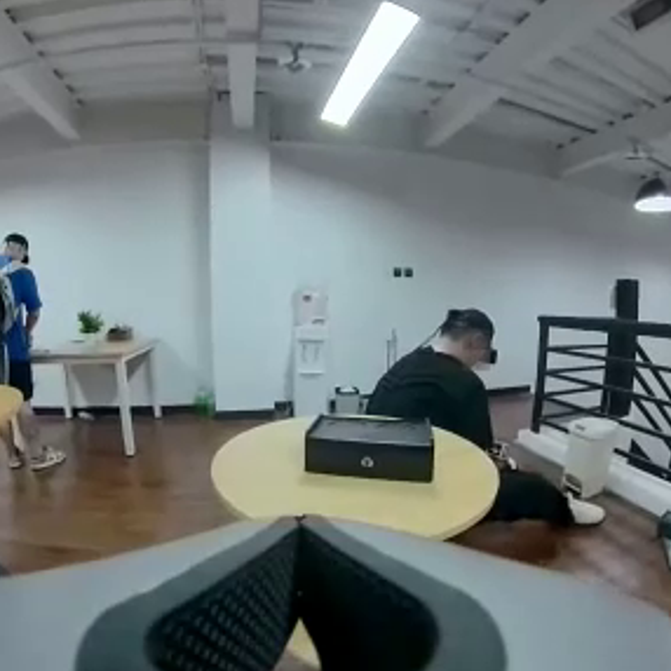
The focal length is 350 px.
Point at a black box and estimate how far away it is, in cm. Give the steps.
Pixel: (369, 446)
Edges: (306, 442), (432, 453)
Size in pixels = √((432 - 306)² + (453 - 442)²) = 126 px
True size ≈ 23.1 cm
Depth = focal length × true size / size in pixels = 350 × 23.1 / 126 = 64.2 cm
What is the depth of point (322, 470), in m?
0.65
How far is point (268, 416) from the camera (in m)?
3.23
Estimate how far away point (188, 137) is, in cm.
297.1
